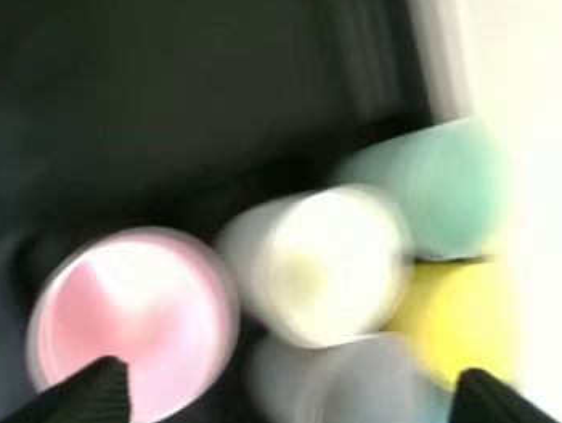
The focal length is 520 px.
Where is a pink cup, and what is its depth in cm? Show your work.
Pixel: (138, 301)
Opposite edges: (48, 285), (227, 360)
Apparent span = √((227 − 48)² + (360 − 285)²) = 194 px
Real span ≈ 8.1 cm
Distance = focal length × real span / apparent span = 520 × 8.1 / 194 = 21.7 cm
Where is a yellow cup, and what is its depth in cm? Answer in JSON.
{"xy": [453, 317], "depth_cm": 31.9}
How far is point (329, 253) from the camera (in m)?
0.268
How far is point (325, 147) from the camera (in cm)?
36.4
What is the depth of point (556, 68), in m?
0.337
